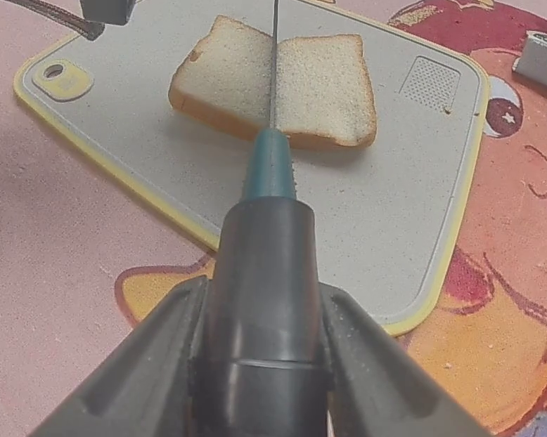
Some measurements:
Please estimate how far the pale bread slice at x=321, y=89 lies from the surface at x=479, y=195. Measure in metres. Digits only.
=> 0.093
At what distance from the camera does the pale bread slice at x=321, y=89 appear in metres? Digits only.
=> 0.169
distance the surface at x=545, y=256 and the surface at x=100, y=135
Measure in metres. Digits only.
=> 0.219
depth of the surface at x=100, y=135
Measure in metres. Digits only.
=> 0.168
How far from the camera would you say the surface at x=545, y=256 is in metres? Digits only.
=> 0.152
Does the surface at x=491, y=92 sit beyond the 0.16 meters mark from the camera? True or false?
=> True.
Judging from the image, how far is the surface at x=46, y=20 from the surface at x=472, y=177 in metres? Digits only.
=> 0.308
